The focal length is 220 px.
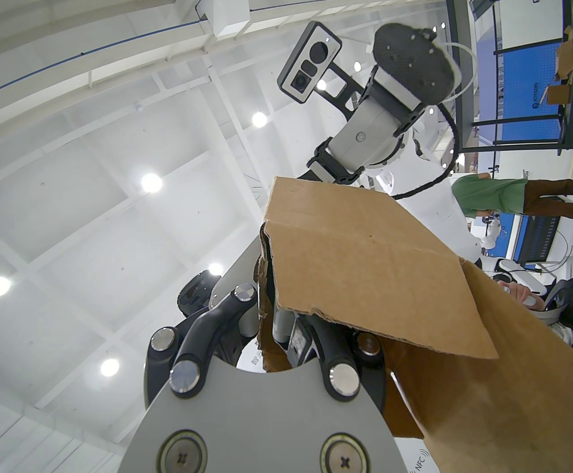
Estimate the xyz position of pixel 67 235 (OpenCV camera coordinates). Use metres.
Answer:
(-3.057, 0.009, 3.189)

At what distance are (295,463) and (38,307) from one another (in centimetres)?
497.1

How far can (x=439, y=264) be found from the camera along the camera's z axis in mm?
75

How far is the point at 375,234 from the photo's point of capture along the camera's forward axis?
0.287ft

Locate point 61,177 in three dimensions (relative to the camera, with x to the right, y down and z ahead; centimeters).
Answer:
(-300.5, -83.1, 300.3)

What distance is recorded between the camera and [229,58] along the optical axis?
10.637 feet

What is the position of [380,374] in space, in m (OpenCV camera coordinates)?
(0.034, 0.043, 0.063)

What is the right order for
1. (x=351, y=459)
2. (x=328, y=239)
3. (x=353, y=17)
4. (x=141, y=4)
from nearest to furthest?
1. (x=351, y=459)
2. (x=328, y=239)
3. (x=141, y=4)
4. (x=353, y=17)

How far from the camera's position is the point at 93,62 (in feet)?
8.607

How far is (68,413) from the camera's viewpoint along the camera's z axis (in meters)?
3.743

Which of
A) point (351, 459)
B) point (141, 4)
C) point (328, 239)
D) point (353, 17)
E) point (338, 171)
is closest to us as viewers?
point (351, 459)

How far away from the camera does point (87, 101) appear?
9.527ft

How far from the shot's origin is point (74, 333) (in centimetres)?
353.8

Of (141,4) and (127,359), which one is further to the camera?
(127,359)

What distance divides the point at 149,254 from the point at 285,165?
9.260ft

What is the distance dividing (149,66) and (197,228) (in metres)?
2.498

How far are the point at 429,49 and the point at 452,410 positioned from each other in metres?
0.162

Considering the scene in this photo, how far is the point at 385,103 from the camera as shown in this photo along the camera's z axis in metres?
0.154

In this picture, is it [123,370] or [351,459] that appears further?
[123,370]

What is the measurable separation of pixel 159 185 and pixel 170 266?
1.387 meters

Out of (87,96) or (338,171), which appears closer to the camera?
(338,171)

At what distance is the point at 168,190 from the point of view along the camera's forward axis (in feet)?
11.201

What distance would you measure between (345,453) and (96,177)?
4148 mm
